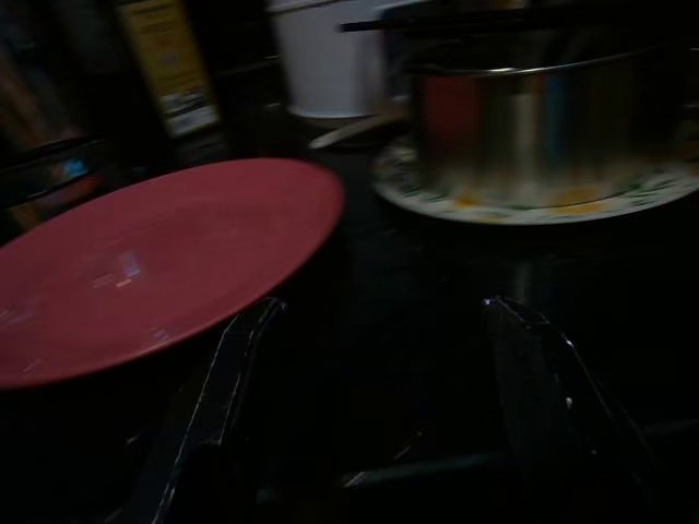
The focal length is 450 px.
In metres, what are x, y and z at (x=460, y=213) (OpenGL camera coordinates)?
(0.052, 0.021, -0.221)

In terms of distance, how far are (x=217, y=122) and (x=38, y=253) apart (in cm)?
31.9

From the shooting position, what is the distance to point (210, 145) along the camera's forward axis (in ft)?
1.51

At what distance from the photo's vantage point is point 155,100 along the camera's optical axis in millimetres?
486

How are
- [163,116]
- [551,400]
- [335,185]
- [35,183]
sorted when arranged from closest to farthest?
[551,400] → [335,185] → [35,183] → [163,116]

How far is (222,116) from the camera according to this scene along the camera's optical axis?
0.56 metres

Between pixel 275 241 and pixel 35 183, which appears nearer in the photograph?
pixel 275 241

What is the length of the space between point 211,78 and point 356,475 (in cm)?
56.7

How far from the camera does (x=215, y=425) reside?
65 millimetres

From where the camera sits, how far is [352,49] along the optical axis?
381mm

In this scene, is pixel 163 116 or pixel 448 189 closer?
pixel 448 189

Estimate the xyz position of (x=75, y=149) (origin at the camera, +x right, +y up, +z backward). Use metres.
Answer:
(-0.247, 0.093, -0.389)

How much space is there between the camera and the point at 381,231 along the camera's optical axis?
24.1cm

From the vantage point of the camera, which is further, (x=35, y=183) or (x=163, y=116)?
(x=163, y=116)

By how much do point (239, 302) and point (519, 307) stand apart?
0.391 ft

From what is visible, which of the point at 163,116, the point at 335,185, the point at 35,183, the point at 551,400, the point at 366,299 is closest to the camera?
the point at 551,400

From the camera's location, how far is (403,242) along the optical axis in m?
0.23

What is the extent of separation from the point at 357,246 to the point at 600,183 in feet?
0.40

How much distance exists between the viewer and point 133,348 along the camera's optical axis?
0.16 metres

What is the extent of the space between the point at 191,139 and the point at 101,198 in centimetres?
20.1

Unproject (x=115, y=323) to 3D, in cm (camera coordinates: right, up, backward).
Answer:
(-11.0, -3.2, -20.2)

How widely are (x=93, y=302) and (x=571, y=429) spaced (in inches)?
8.93

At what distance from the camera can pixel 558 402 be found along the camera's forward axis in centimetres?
7.1
